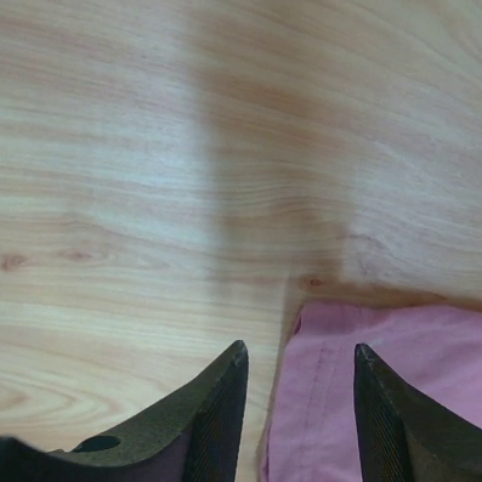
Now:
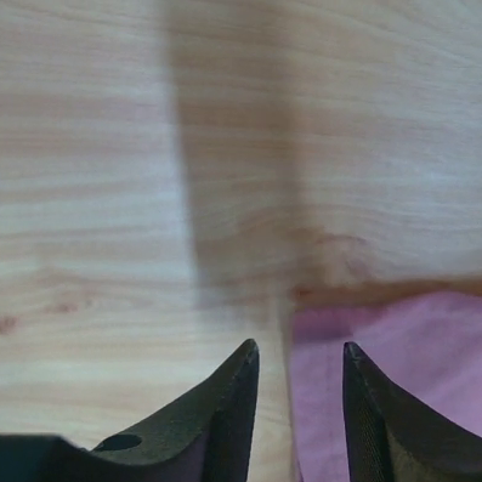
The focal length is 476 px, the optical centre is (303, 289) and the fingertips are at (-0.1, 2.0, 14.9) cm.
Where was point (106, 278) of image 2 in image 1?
[128, 234]
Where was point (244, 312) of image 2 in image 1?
[254, 292]
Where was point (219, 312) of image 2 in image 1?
[230, 287]
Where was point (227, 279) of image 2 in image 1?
[244, 257]
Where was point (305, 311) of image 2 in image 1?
[314, 302]
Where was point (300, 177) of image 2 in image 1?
[331, 173]
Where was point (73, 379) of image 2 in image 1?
[67, 329]
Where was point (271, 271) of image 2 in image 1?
[287, 256]
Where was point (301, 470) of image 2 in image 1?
[269, 456]
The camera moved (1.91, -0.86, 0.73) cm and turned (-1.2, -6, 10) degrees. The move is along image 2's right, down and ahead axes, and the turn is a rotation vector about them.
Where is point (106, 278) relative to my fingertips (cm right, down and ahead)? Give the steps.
Match in image 1: (128, 234)
Lens distortion: small
Without the rotation = (128, 234) rotated by (1.2, 6, -10) degrees = (175, 252)
Parallax in x = 175 − 106 = 69 px
Pixels from centre = 175 − 303 = -128 px
Depth = (focal length × move right − pixels from centre × move ahead) / parallax = (476 × 1.91 − (-128) × 0.73) / 69 = (909.16 − (-93.44)) / 69 = 1002.6 / 69 = 14.5 cm
Right of the camera = (x − centre x) × depth / focal length = (106 − 303) × 14.5 / 476 = -6.0 cm
Down from the camera = (y − centre y) × depth / focal length = (278 − 289) × 14.5 / 476 = -0.3 cm
Offset = (right, down, depth) − fingertips = (-6.0, -0.3, 14.5) − (-0.1, 2.0, 14.9) = (-5.9, -2.3, -0.4) cm
If I closed now, would that point be between the fingertips? no
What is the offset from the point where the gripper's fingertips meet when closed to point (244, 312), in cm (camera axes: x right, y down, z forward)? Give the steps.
Match in image 1: (254, 292)
Lens distortion: small
Without the rotation = (254, 292) rotated by (1.2, 6, -10) degrees = (304, 286)
Parallax in x = 304 − 244 = 60 px
Pixels from centre = 304 − 303 = 1 px
Depth = (focal length × move right − pixels from centre × move ahead) / parallax = (476 × 1.91 − 1 × 0.73) / 60 = (909.16 − 0.73) / 60 = 908.43 / 60 = 15.1 cm
Right of the camera = (x − centre x) × depth / focal length = (244 − 303) × 15.1 / 476 = -1.9 cm
Down from the camera = (y − centre y) × depth / focal length = (312 − 289) × 15.1 / 476 = 0.7 cm
Offset = (right, down, depth) − fingertips = (-1.9, 0.7, 15.1) − (-0.1, 2.0, 14.9) = (-1.8, -1.3, 0.2) cm
If I closed now, would that point be between the fingertips? maybe
